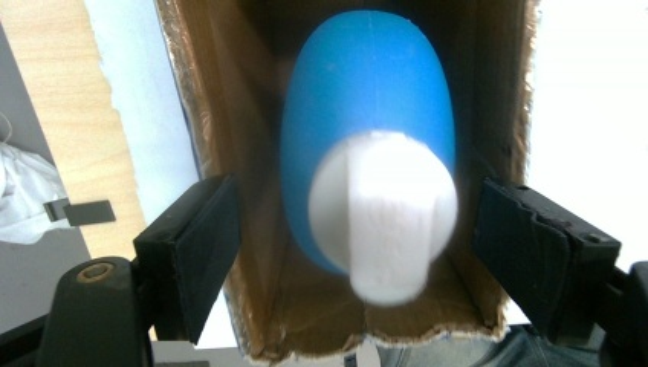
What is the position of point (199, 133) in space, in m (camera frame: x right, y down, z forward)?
(-0.037, -0.015, 0.098)

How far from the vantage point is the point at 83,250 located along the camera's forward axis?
3.466 ft

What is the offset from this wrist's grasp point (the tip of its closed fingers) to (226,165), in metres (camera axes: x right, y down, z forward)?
(-0.038, -0.013, -0.015)

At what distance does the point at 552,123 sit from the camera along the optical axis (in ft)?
0.825

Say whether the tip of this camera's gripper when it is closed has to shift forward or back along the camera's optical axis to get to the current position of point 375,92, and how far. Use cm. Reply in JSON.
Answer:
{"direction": "back", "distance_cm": 2.9}

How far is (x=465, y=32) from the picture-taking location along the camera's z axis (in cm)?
12.4

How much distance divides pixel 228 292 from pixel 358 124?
2.89 inches

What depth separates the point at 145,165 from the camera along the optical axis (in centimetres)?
27.6

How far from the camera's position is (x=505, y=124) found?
10.1 centimetres

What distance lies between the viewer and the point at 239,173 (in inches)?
4.23

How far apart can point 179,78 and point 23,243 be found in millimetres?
1348

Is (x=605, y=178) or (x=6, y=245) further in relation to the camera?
(x=6, y=245)

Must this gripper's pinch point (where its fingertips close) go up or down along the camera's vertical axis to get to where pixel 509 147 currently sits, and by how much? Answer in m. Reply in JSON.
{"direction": "up", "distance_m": 0.017}

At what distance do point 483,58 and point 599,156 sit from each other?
22.0cm

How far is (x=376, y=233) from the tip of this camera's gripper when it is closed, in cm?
3.7

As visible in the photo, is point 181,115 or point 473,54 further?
point 181,115

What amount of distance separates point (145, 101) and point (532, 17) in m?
0.262

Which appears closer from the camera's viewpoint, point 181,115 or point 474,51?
point 474,51

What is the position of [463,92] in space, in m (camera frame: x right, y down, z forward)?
(0.054, -0.036, 0.129)

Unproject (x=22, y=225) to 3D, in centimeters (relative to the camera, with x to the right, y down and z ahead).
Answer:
(-92.0, 12.7, 100.2)

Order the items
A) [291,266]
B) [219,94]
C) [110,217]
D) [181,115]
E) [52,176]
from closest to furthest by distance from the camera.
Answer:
[219,94], [291,266], [181,115], [110,217], [52,176]

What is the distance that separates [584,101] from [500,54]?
20.4 centimetres

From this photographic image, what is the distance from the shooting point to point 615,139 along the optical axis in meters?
0.254

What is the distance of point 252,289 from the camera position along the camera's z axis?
0.126m

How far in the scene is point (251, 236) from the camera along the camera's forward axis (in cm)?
13.1

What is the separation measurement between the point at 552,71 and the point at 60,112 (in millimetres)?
392

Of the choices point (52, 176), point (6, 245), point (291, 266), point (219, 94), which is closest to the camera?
point (219, 94)
